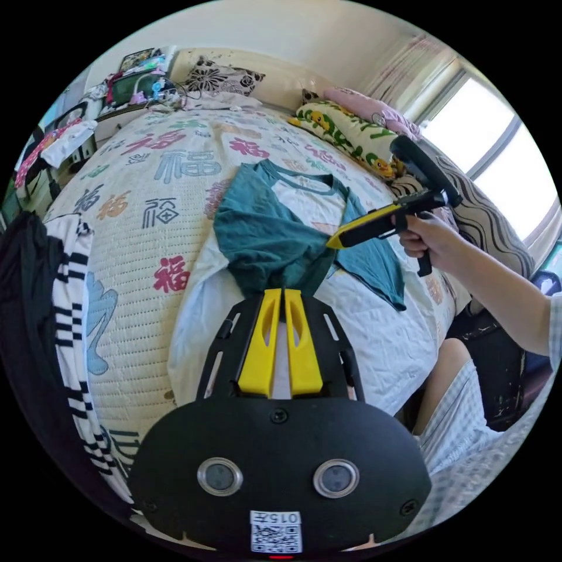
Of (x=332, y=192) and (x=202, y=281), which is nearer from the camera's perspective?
(x=202, y=281)

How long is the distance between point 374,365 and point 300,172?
51.5 cm

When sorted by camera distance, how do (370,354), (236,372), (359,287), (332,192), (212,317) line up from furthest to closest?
(332,192) → (359,287) → (370,354) → (212,317) → (236,372)

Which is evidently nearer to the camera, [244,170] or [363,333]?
[363,333]

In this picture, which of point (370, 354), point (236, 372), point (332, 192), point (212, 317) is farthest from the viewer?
point (332, 192)

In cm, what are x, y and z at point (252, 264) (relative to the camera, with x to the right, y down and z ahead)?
(-4.1, -2.8, 20.6)

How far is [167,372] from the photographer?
135mm

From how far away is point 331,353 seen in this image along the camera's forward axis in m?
0.07

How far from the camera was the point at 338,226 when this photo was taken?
34.9 cm

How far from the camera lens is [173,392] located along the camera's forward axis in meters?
0.13

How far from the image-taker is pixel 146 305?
0.499 ft

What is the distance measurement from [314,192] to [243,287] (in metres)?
0.32

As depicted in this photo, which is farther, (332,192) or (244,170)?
(332,192)

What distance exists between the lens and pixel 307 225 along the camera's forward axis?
0.31 metres

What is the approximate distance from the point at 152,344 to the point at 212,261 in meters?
0.12

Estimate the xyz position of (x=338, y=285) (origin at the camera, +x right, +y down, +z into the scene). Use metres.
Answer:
(0.091, -0.001, 0.266)

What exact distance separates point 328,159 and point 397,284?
63.0cm

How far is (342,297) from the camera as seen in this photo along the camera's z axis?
25.9cm

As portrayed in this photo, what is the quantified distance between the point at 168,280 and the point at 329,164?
2.355ft

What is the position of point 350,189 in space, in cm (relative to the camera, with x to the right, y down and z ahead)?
(20.5, -29.8, 43.2)

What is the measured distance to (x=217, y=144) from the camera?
346 mm

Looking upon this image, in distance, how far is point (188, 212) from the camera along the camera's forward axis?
22.4 centimetres

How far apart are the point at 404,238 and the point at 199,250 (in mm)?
287
